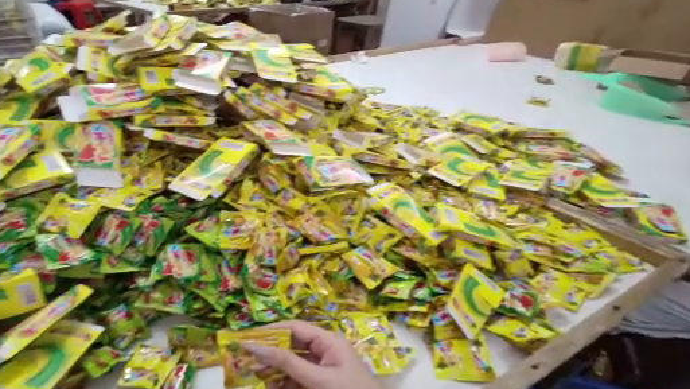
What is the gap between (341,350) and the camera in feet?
1.156

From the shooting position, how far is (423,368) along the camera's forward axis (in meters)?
0.503

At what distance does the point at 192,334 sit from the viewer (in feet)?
1.448

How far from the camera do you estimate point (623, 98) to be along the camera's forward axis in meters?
1.359

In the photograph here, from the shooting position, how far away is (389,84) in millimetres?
1428

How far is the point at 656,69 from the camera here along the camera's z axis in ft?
8.946

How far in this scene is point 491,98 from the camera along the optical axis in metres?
1.459

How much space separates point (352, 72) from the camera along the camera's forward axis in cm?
145.5

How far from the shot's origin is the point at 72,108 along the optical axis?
44.7 cm

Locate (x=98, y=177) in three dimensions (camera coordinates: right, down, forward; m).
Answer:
(-0.297, -0.027, 0.461)

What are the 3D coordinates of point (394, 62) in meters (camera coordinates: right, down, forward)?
(0.151, -0.606, 1.550)
